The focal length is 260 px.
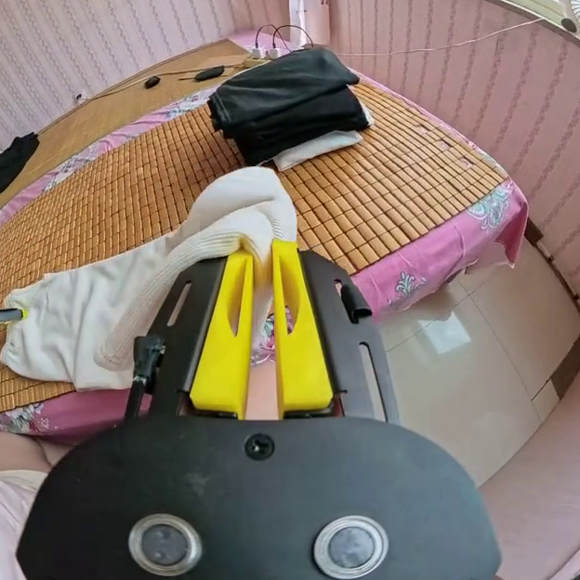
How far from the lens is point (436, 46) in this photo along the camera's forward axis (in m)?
0.726

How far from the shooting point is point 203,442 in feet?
0.162

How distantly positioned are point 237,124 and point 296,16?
1388 millimetres

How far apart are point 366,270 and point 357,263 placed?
0.063ft

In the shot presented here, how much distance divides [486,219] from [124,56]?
198.3 cm

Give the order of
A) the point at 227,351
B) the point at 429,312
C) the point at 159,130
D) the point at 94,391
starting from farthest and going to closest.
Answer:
1. the point at 429,312
2. the point at 159,130
3. the point at 94,391
4. the point at 227,351

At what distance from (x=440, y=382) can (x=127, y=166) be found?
1204 mm

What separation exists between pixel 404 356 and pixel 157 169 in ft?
3.111

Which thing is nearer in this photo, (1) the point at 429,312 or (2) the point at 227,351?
(2) the point at 227,351

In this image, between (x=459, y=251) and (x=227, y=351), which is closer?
(x=227, y=351)

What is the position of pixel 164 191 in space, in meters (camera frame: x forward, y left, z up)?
(0.548, 0.304, 0.233)

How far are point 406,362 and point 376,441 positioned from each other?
87.8 centimetres

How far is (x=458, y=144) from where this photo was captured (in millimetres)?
505

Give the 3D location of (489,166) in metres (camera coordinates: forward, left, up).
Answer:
(0.466, -0.479, 0.260)

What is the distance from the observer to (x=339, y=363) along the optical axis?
73mm

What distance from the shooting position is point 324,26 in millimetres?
1048

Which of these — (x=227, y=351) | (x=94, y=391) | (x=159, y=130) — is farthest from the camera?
(x=159, y=130)

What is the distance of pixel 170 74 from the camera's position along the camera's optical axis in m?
0.927

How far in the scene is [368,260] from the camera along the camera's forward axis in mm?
415

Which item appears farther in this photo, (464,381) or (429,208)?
(464,381)

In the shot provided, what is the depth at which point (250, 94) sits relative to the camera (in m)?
0.416

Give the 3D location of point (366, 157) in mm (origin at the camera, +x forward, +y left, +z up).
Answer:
(515, -176, 284)

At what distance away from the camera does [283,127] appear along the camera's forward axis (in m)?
0.431
